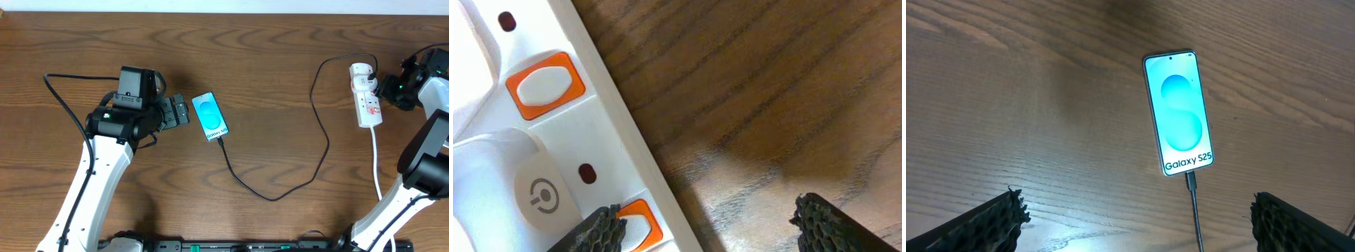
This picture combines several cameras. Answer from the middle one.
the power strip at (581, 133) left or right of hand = left
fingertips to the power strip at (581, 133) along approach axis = 1.6 centimeters
